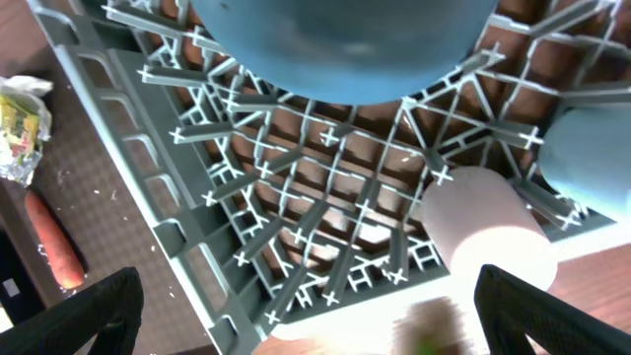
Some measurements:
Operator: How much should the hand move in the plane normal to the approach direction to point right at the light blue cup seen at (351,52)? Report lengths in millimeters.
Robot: Right: 18 mm / up: 61 mm
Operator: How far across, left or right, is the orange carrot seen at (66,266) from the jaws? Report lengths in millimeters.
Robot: Left: 314 mm
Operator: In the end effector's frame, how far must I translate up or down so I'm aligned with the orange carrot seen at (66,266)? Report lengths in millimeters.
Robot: Down: 201 mm
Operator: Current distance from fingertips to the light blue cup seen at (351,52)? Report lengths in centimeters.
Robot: 11.5 cm
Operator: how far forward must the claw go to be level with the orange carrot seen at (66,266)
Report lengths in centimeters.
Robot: 24.4 cm
